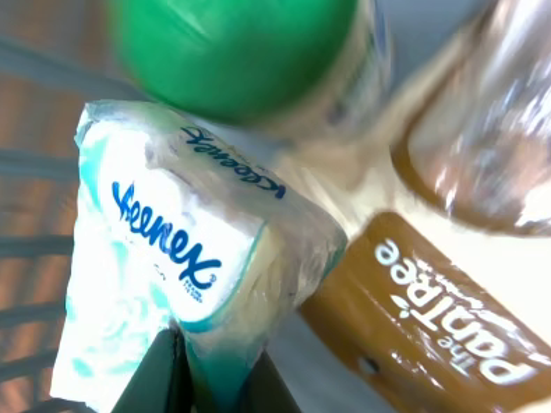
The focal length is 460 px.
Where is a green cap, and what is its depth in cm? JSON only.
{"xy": [235, 11], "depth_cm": 11.5}
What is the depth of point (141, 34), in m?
0.13
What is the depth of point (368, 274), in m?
0.16
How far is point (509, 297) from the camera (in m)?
0.13
